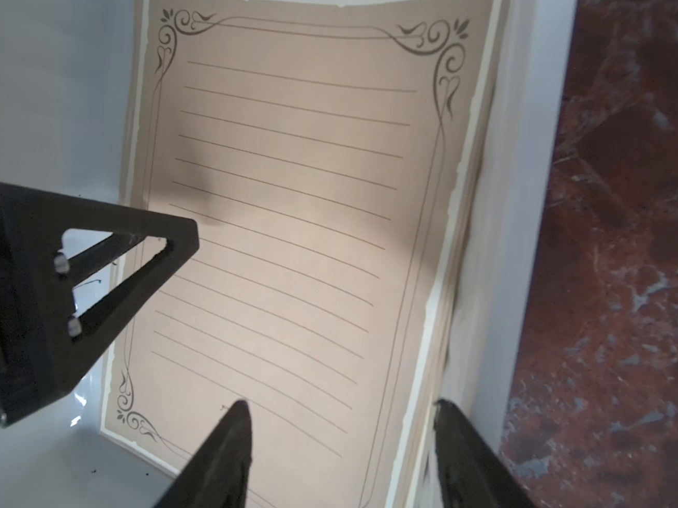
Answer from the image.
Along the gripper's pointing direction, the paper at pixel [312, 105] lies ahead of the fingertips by 10.2 centimeters.
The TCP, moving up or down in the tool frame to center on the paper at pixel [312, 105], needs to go 5.9 centimeters up.
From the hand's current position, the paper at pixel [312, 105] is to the left.
